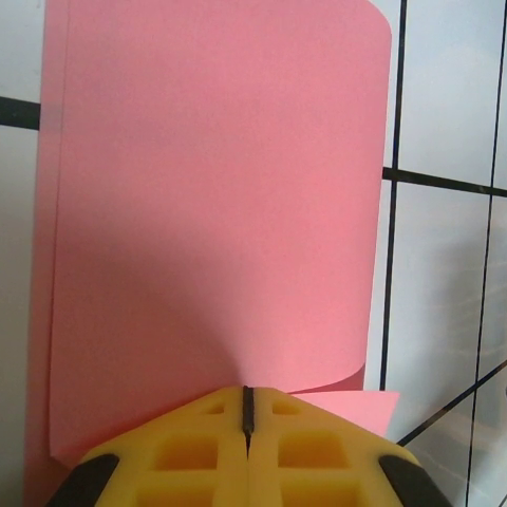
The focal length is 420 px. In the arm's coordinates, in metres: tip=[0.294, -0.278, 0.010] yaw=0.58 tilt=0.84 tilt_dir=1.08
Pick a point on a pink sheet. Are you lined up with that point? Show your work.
Pink sheet: pixel (212, 147)
Where the gripper would land if it went straight down: (235, 402)
Gap right in the image ≈ -0.007 m
Gap up in the image ≈ 0.057 m
Image right, in the arm's axes = (cos(yaw), sin(yaw)) = (cos(0.58), sin(0.58)) = (0.836, 0.548)
Image up, in the arm's axes = (-sin(yaw), cos(yaw)) = (-0.548, 0.836)
Move = gap right · image right + gap up · image up = -0.007 · (0.836, 0.548) + 0.057 · (-0.548, 0.836) = (-0.037, 0.044) m
New position = tip + move = (0.294, -0.278) + (-0.037, 0.044) = (0.257, -0.234) m
Length of the move = √((-0.037)² + 0.044²) = 0.057 m
Lined up (within 0.02 m)? 0.057 ≥ 0.02, so no
